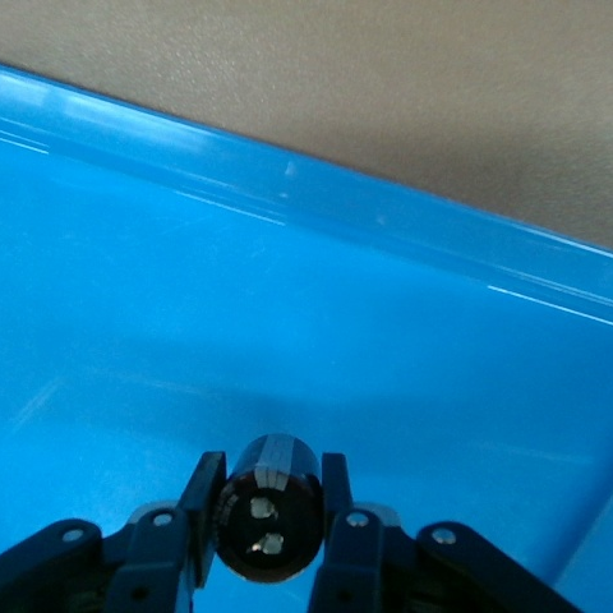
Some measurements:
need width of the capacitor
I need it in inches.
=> 1.1 in
